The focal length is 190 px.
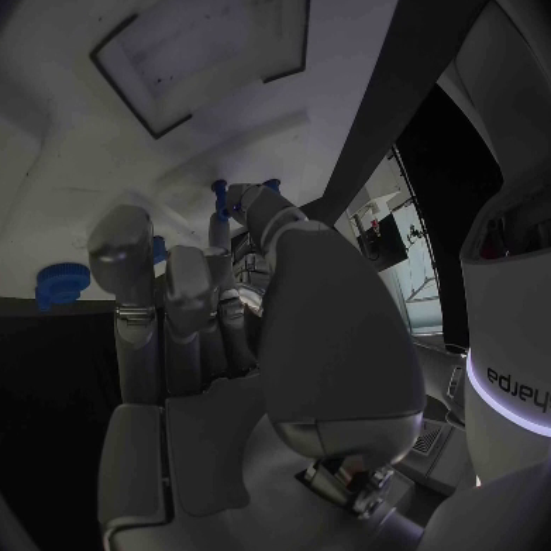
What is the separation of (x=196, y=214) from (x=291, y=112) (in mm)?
106

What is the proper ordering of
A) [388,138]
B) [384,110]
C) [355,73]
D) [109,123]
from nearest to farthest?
[109,123] < [355,73] < [384,110] < [388,138]

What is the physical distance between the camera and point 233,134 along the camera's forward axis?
101 millimetres

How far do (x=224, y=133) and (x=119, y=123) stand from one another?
0.06 metres

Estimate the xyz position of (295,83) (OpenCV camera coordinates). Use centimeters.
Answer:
(1.2, -8.4, 8.3)

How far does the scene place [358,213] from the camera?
1503mm

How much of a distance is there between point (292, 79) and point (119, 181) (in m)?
0.11

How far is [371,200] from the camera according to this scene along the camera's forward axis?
4.406 feet

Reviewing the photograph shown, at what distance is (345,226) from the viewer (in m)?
1.47

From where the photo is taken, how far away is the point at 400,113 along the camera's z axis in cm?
13.7

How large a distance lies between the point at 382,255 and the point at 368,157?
1590 millimetres

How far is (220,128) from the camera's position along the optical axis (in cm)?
9.3

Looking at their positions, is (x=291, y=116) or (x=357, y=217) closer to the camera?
(x=291, y=116)

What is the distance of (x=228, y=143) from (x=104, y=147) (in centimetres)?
7.3

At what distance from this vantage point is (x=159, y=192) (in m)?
0.11

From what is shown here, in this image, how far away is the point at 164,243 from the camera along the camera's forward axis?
0.529ft

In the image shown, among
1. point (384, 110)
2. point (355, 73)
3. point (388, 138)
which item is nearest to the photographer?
point (355, 73)

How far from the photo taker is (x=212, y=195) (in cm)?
14.1

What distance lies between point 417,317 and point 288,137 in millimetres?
4135

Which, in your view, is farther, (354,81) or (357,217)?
(357,217)

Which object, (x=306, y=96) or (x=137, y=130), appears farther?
(x=306, y=96)

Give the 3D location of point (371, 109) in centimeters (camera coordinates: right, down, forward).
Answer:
(8.2, -10.9, 12.2)

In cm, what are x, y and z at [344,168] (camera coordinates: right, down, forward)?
(8.5, -10.3, 20.7)
